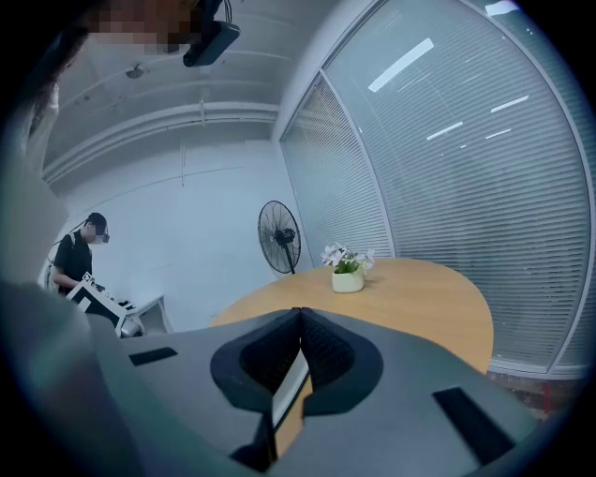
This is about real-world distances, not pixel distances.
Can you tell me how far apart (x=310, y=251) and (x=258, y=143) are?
178.6 centimetres

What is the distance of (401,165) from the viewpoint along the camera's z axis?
0.63 meters

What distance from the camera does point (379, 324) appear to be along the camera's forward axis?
0.940 feet

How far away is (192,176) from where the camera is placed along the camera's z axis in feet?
5.00

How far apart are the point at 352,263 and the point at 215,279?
1.63 metres

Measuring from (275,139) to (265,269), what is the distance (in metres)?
1.88

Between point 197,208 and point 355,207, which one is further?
point 197,208

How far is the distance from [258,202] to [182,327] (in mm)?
1869

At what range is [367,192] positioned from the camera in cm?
87.5

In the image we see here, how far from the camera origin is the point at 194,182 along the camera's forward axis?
1.53m

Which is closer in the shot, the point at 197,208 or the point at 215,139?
the point at 197,208

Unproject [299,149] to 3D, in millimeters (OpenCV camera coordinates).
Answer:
(13, -1000, 1436)

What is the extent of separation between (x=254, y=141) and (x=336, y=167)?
5.168 feet

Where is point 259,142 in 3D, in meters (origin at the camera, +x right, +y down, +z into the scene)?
(-0.601, -1.466, 1.896)

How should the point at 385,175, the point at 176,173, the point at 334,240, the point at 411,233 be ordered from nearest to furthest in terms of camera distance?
the point at 411,233 < the point at 385,175 < the point at 334,240 < the point at 176,173

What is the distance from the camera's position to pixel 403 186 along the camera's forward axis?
65.7cm

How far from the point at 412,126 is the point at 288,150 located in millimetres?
1477

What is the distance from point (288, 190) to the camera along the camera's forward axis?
1873mm

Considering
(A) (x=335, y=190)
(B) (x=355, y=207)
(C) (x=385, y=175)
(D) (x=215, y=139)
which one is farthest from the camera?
(D) (x=215, y=139)

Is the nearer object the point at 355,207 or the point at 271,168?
the point at 355,207

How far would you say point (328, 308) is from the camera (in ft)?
1.44

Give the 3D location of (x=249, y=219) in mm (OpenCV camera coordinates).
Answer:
(-608, -236, 1726)

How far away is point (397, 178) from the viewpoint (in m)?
0.67
